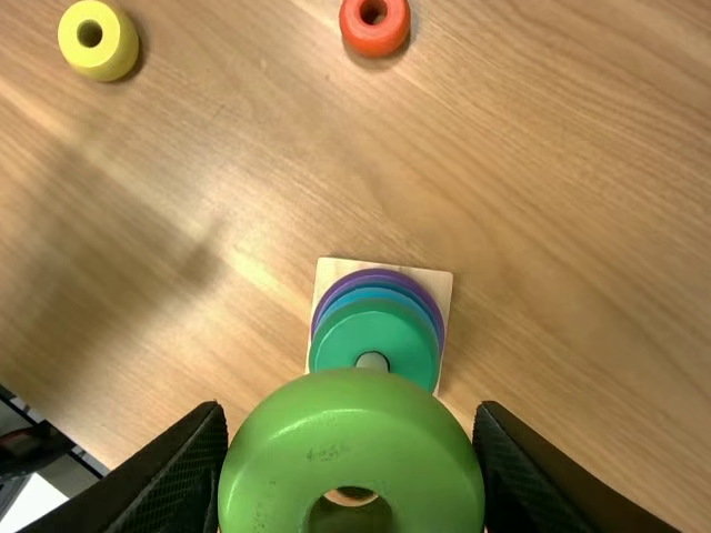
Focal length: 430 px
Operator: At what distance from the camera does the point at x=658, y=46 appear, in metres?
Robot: About 0.261 m
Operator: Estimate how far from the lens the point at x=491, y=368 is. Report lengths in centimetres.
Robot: About 28.1 cm
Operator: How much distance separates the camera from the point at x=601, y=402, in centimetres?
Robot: About 27.6 cm
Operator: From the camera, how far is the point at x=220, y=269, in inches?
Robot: About 11.5 in
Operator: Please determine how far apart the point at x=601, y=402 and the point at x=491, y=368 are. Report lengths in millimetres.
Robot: About 74 mm
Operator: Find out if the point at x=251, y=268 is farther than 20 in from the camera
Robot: No
